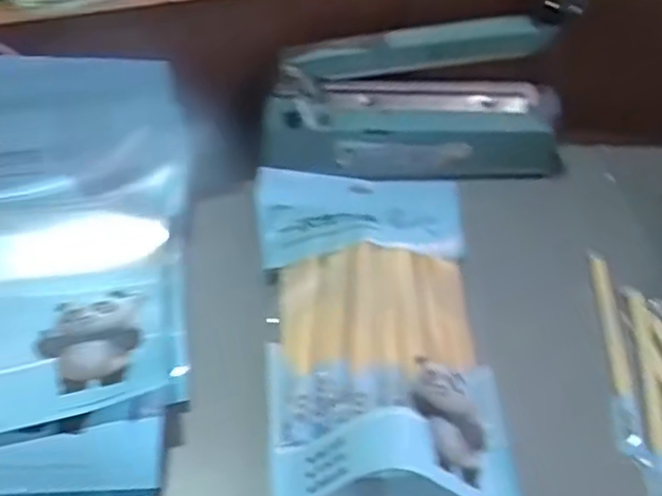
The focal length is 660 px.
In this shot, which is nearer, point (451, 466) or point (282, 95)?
point (451, 466)

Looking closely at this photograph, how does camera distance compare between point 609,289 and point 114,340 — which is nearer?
point 114,340

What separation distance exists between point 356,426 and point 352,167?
29.6 centimetres

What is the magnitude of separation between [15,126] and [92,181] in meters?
0.094

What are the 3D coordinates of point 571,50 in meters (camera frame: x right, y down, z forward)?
(0.370, -0.304, 1.016)

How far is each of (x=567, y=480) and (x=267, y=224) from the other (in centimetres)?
33.6

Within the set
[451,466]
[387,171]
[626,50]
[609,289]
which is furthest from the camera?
[626,50]

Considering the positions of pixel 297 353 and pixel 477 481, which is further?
pixel 297 353

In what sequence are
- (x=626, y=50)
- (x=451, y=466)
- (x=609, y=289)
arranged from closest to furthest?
(x=451, y=466) < (x=609, y=289) < (x=626, y=50)

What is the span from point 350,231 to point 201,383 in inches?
7.19

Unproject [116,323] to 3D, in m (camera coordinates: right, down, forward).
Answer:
(-0.156, 0.055, 0.478)

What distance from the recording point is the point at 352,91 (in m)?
0.629

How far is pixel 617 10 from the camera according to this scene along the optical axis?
2.956 ft

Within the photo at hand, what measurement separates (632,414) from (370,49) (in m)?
0.378

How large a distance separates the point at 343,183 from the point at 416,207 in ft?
0.246

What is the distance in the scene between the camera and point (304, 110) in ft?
2.047

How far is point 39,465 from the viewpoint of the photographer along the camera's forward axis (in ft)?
1.416

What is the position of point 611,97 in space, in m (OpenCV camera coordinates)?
(0.415, -0.223, 0.974)

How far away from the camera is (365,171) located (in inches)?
25.39

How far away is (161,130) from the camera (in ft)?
1.968

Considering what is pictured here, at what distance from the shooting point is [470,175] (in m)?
0.656

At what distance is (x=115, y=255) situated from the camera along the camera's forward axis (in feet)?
1.782

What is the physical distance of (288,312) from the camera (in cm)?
52.7
